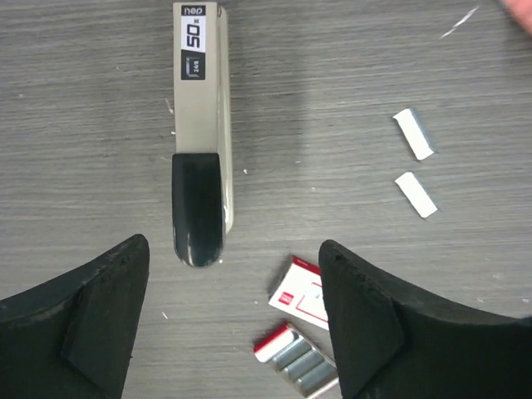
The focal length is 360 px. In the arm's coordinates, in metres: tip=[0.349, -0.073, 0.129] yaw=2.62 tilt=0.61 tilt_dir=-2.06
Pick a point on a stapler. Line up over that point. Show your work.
Stapler: at (202, 160)
Spot straight below the gripper: (237, 185)
Error right in the picture ≈ -0.017 m
Error up in the picture ≈ 0.028 m
Picture right, in the arm's axes = (cos(yaw), sin(yaw)) = (cos(2.62), sin(2.62)) = (-0.867, 0.498)
Picture up, in the arm's axes = (-sin(yaw), cos(yaw)) = (-0.498, -0.867)
Move = error right × picture right + error up × picture up = -0.017 × (-0.867, 0.498) + 0.028 × (-0.498, -0.867) = (0.001, -0.033) m
New position = tip + move = (0.349, -0.073) + (0.001, -0.033) = (0.350, -0.106) m
Length of the move = √(0.001² + (-0.033)²) = 0.033 m
Lined up before moving (within 0.02 m)? 0.033 ≥ 0.02, so no
